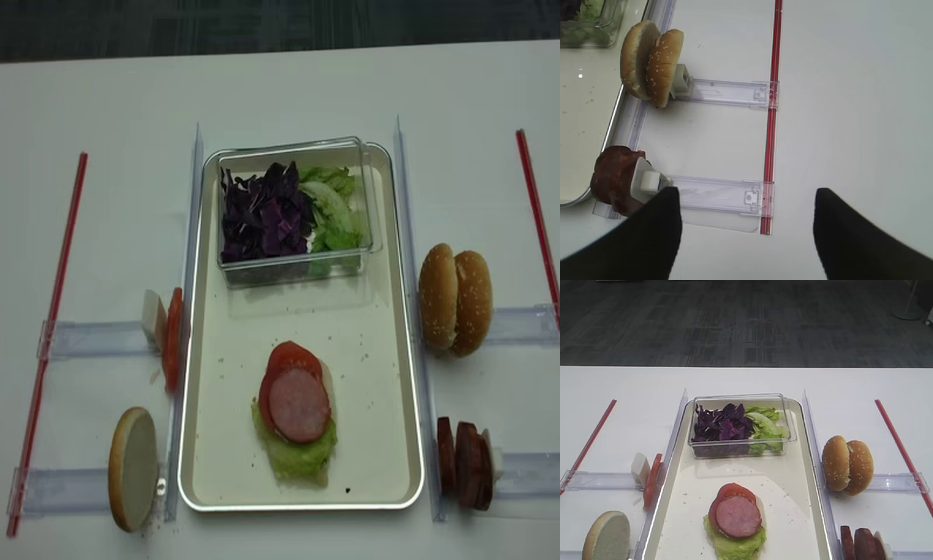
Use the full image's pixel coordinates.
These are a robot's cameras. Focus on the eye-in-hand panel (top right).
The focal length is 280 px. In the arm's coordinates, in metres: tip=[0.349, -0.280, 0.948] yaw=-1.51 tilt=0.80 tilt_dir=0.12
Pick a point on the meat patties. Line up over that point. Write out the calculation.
Meat patties: at (617, 180)
Going straight down, the gripper lands at: (756, 239)
Gap right in the picture: about -0.123 m
Gap up in the picture: about 0.046 m
Picture right, in the arm's axes = (cos(yaw), sin(yaw)) = (cos(-1.51), sin(-1.51)) = (0.061, -0.998)
Picture up, in the arm's axes = (-sin(yaw), cos(yaw)) = (0.998, 0.061)
Move = gap right * picture right + gap up * picture up = -0.123 * (0.061, -0.998) + 0.046 * (0.998, 0.061) = (0.038, 0.126) m
New position = tip + move = (0.349, -0.280) + (0.038, 0.126) = (0.387, -0.154) m
Distance to move = sqrt(0.038^2 + 0.126^2) = 0.132 m
Lined up before moving (within 0.02 m)? 0.132 >= 0.02, so no
